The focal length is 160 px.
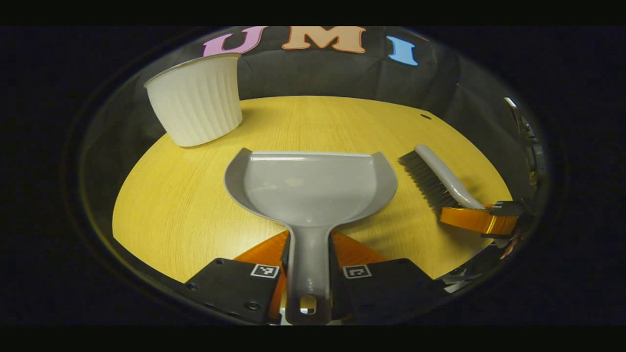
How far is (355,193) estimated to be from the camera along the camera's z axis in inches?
7.32

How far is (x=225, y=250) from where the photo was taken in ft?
0.414

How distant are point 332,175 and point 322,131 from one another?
13.2cm

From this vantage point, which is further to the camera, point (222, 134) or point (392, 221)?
point (222, 134)

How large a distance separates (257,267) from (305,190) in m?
0.124

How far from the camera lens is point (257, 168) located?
0.665 ft

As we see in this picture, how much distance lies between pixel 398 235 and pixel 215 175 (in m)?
0.259

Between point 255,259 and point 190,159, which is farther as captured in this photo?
point 190,159

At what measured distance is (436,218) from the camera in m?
0.162

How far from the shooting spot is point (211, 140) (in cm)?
25.6

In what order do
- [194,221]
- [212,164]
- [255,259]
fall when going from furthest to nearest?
[212,164] > [194,221] > [255,259]

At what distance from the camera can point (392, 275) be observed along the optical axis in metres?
0.063

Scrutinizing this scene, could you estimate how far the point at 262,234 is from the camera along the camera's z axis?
5.77 inches

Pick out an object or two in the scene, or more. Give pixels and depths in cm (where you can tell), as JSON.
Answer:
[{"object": "tabletop", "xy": [322, 122], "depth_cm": 31.9}, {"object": "grey broom", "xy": [437, 180]}, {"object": "white ribbed bin", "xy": [198, 100]}, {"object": "yellow wood-grain table", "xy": [186, 215], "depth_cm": 14.7}, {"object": "grey dustpan", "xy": [313, 188], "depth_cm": 19.0}]

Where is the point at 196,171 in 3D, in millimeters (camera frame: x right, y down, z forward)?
(-185, -12, 203)

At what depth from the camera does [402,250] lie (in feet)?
0.450

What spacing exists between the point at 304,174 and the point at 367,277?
158 millimetres

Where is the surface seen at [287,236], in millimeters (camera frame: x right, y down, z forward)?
(-21, 57, 126)
